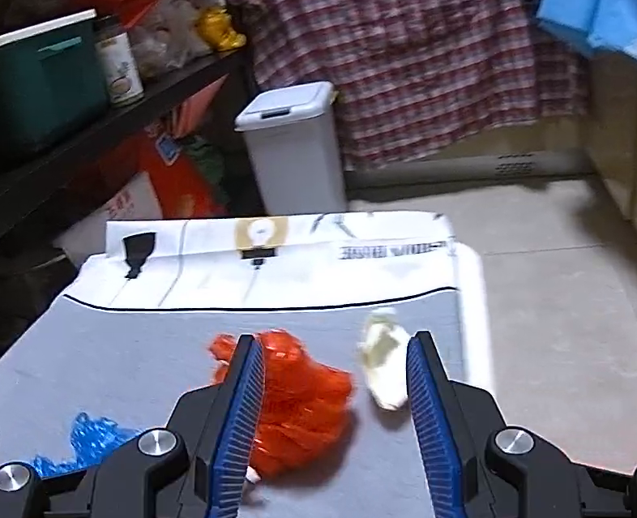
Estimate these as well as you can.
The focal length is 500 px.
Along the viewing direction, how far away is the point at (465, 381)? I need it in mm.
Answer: I'd say 330 millimeters.
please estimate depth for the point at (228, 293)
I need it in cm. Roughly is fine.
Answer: 50 centimeters.
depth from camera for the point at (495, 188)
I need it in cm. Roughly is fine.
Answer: About 123 centimeters from the camera.
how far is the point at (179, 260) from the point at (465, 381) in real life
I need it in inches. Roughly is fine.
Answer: Straight line: 14 inches.
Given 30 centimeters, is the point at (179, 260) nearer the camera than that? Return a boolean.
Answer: False
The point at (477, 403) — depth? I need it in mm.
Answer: 93 millimeters, roughly.
